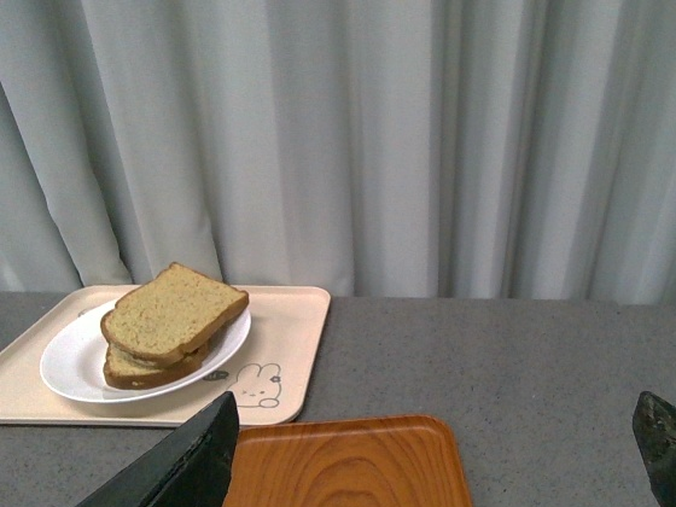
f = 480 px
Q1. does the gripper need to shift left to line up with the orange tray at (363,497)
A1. Yes.

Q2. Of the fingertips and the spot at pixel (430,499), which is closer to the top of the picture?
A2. The fingertips.

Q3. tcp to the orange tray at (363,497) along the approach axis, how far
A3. About 191 mm.

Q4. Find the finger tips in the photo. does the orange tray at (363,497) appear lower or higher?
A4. Lower.

